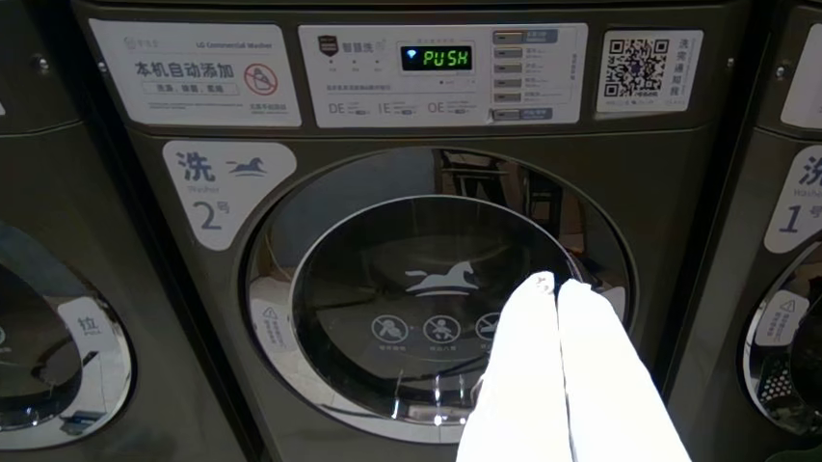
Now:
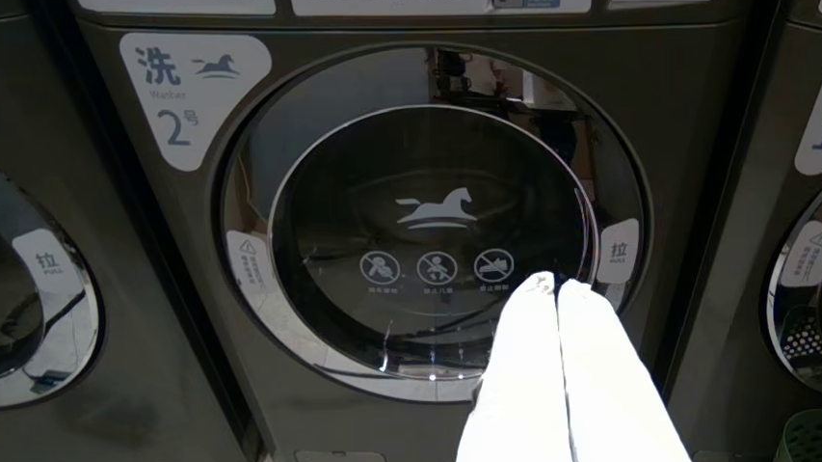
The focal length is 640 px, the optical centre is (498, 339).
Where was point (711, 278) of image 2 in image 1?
[692, 335]
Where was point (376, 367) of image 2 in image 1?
[386, 415]
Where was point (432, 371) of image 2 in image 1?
[437, 413]
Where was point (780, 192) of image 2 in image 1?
[751, 267]
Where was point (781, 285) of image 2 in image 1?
[755, 344]
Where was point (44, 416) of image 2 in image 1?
[74, 450]
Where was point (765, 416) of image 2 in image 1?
[745, 454]
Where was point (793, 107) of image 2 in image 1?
[761, 197]
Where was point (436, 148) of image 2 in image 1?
[441, 229]
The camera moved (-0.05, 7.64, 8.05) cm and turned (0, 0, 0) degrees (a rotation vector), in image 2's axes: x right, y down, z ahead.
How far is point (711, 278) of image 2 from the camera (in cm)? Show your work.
Same point in image 1: (692, 335)
Lens distortion: small
Corrected for the turn = (692, 335) rotated by (0, 0, 0) degrees = (692, 335)
Disparity in y = 335 - 278 = 57 px
Pixels from centre = 335 - 339 = -4 px
Depth = (focal length × move down - pixels from centre × move ahead) / disparity = (640 × 7.64 - (-4) × 8.05) / 57 = (4889.6 - (-32.2)) / 57 = 4921.8 / 57 = 86.3 cm
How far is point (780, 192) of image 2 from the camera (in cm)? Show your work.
Same point in image 1: (751, 267)
Lens distortion: small
Corrected for the turn = (751, 267) rotated by (0, 0, 0) degrees = (751, 267)
Disparity in y = 267 - 192 = 75 px
Pixels from centre = 267 - 339 = -72 px
Depth = (focal length × move down - pixels from centre × move ahead) / disparity = (640 × 7.64 - (-72) × 8.05) / 75 = (4889.6 - (-579.6)) / 75 = 5469.2 / 75 = 72.9 cm
